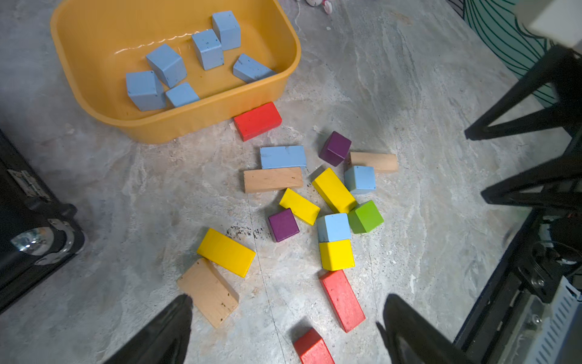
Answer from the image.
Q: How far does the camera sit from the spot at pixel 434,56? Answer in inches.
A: ~15.9 inches.
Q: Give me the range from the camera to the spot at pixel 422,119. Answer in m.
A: ~0.356 meters.
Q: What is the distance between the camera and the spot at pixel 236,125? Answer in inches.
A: ~10.9 inches.
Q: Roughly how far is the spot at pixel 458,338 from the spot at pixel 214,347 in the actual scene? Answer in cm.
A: ~31.5 centimeters.
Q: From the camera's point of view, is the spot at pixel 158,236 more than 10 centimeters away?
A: Yes.
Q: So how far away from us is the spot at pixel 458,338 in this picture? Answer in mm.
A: ~273 millimeters.
